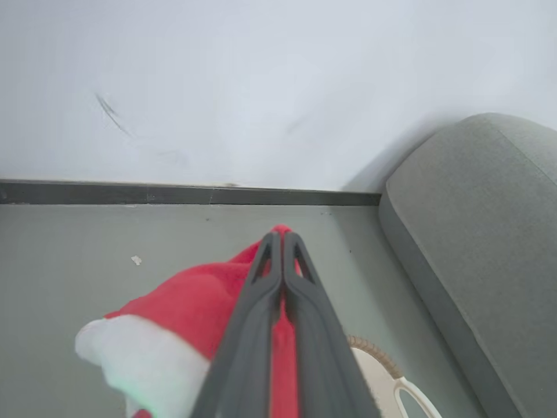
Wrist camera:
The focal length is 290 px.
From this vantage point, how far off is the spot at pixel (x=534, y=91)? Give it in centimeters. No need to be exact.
54

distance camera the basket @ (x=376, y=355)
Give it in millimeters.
306

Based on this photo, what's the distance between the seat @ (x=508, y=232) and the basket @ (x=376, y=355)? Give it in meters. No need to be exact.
0.27

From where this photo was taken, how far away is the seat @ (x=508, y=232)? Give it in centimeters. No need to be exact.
39

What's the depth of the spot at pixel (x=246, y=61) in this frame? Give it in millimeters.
347

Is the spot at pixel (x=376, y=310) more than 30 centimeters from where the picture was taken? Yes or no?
yes

